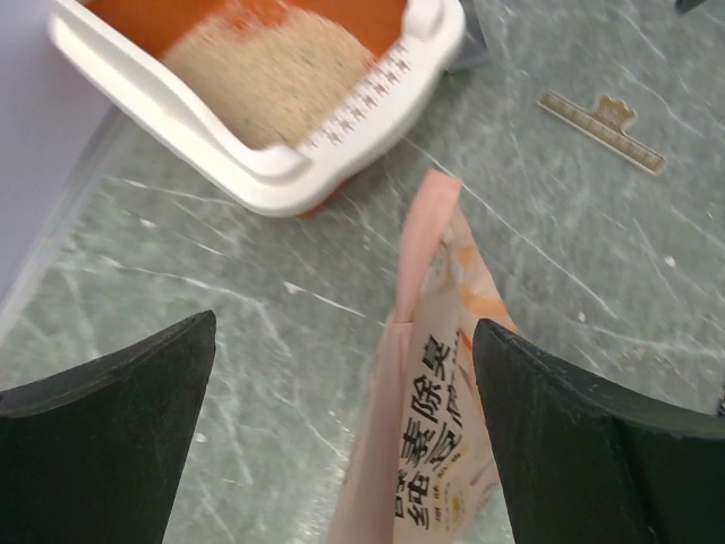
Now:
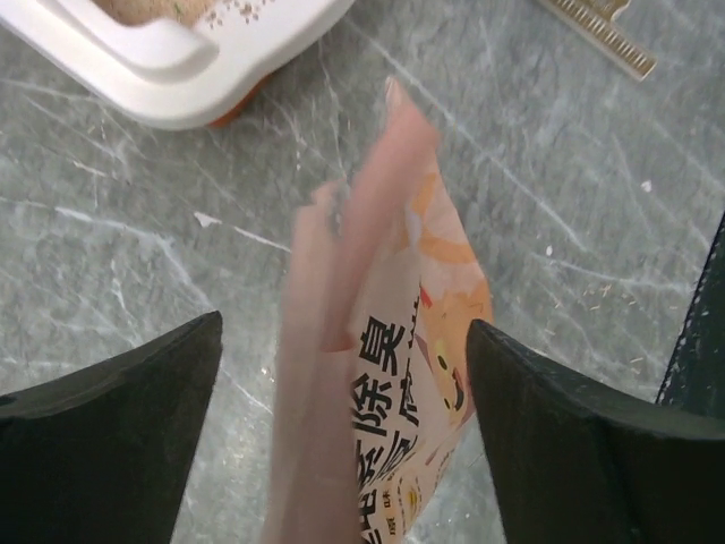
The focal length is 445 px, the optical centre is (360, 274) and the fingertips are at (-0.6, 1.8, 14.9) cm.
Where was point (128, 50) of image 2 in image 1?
[251, 164]
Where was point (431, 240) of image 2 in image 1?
[470, 297]
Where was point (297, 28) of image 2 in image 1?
[369, 145]
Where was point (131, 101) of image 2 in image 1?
[251, 197]
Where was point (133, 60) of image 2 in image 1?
[253, 170]
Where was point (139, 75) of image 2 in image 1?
[256, 179]
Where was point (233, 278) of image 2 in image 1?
[311, 334]
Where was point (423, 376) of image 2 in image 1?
[465, 395]
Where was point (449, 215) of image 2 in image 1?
[485, 278]
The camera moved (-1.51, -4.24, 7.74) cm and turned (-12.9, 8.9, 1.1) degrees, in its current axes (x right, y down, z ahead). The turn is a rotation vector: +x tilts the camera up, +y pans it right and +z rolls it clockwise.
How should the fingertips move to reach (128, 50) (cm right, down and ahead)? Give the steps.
In image 1: (251, 164)
Lens distortion: small, but there's too little parallax to triangulate reliably
Estimated depth ≈ 25.0 cm
Right of the camera ≈ -13.2 cm
Down from the camera ≈ -12.8 cm
From the fingertips = (right, down, depth) − fingertips = (-13.2, -12.8, 25.0) − (-0.6, 1.8, 14.9) = (-12.6, -14.6, 10.1) cm
Is that point where the fingertips would close? no
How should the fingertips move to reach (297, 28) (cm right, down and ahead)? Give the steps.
In image 1: (369, 145)
Lens distortion: small
Corrected for the turn = (369, 145) rotated by (12.9, -8.9, -1.1) degrees = (293, 25)
Parallax in x = 293 − 297 = -4 px, too small to triangulate
Estimated depth ≈ 27.3 cm
Right of the camera ≈ -3.9 cm
Down from the camera ≈ -15.3 cm
From the fingertips = (right, down, depth) − fingertips = (-3.9, -15.3, 27.3) − (-0.6, 1.8, 14.9) = (-3.3, -17.1, 12.4) cm
Is that point where the fingertips would close? no
